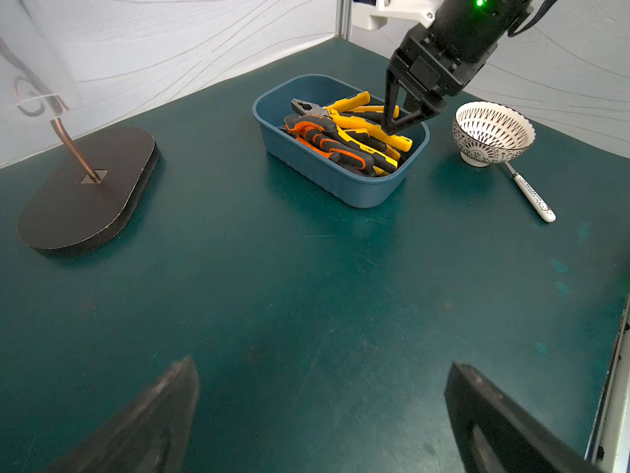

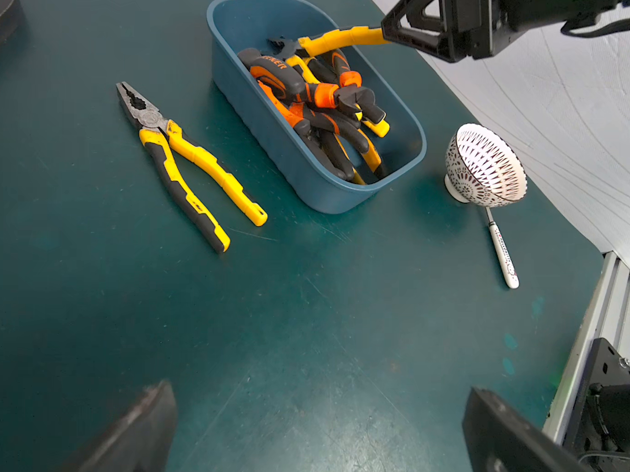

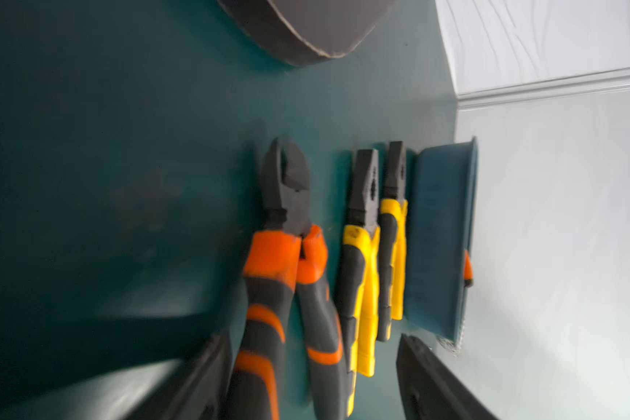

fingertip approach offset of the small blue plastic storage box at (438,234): 7.1 inches
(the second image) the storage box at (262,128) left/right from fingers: left: 2.2 inches
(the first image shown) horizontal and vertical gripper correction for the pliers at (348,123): right: 1.4 inches / up: 1.7 inches
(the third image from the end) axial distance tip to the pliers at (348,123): 12.5 inches
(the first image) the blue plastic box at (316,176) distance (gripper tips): 11.5 inches
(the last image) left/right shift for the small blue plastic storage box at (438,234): right: 5.6 inches
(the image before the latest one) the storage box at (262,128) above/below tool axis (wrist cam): up: 1.4 inches
